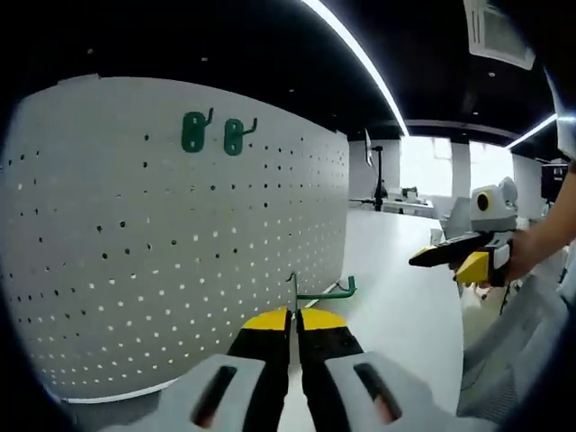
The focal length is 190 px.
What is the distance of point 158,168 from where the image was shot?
144mm

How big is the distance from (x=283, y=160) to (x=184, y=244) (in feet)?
0.58

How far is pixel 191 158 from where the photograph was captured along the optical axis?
16.8 cm

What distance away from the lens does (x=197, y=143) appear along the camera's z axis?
0.17 metres

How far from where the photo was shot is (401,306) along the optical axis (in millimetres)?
355

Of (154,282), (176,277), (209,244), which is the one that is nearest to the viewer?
(154,282)

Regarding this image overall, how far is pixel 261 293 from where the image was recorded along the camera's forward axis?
0.896 feet

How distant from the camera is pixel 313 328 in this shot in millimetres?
77

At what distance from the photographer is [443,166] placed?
3812 mm

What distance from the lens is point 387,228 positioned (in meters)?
1.12

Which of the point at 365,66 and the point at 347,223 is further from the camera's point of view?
the point at 365,66

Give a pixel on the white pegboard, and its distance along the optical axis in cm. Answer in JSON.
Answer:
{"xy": [171, 261], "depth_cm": 16.6}

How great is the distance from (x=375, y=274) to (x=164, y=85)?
0.64m

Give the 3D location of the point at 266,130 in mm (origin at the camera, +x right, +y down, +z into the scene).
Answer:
(-31, -121, 236)

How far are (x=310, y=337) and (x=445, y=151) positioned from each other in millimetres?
5935

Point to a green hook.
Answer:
(326,295)

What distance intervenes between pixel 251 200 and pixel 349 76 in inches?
133.66

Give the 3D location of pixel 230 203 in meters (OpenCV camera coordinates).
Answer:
(-0.069, -0.019, 0.215)
